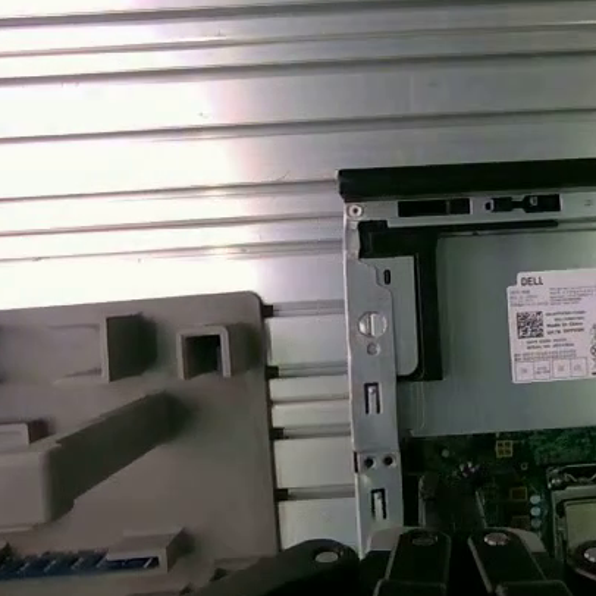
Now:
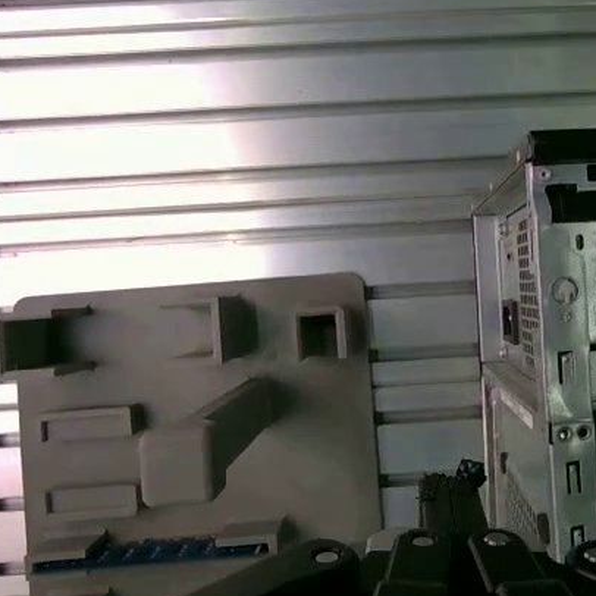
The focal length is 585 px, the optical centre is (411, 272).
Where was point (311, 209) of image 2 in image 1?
[216, 228]
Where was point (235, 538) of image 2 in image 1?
[128, 551]
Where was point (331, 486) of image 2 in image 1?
[227, 500]
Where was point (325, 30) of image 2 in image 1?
[225, 53]
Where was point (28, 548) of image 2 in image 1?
out of view
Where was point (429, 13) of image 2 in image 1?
[328, 37]
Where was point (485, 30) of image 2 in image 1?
[383, 52]
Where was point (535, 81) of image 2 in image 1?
[432, 102]
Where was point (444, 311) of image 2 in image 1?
[340, 329]
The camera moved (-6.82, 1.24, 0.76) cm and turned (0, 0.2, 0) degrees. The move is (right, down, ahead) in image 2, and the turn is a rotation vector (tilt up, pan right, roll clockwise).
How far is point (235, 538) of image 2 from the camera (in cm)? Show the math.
Match in image 1: (128, 551)
Lens distortion: small
Corrected for the turn = (128, 551) rotated by (0, -0.2, 0) degrees = (125, 551)
Parallax in x = 125 - 235 = -110 px
Pixels from centre = 125 - 411 = -286 px
Depth = (focal length * move right - pixels from centre * move ahead) / parallax = (585 * (-6.82) - (-286) * 0.76) / (-110) = (-3989.7 - (-217.36)) / (-110) = -3772.34 / (-110) = 34.3 cm
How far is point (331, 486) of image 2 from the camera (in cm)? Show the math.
Match in image 1: (227, 500)
Lens distortion: small
Corrected for the turn = (227, 500) rotated by (0, -0.2, 0) degrees = (225, 500)
Parallax in x = 225 - 331 = -106 px
Pixels from centre = 225 - 411 = -186 px
Depth = (focal length * move right - pixels from centre * move ahead) / parallax = (585 * (-6.82) - (-186) * 0.76) / (-106) = (-3989.7 - (-141.36)) / (-106) = -3848.34 / (-106) = 36.3 cm
